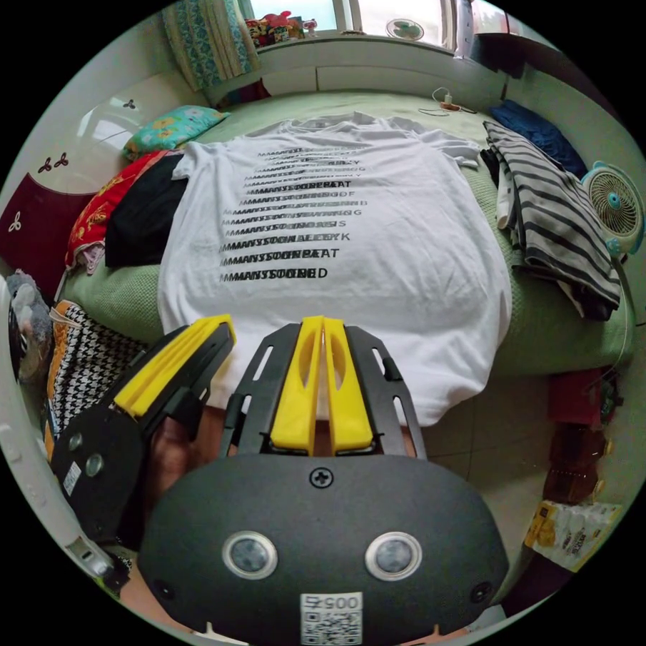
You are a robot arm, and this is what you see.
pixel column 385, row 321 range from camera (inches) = 8.1
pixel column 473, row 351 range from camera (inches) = 7.0
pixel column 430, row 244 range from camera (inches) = 8.3
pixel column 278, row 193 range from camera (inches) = 11.3
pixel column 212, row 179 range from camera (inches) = 12.6
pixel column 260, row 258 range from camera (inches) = 9.7
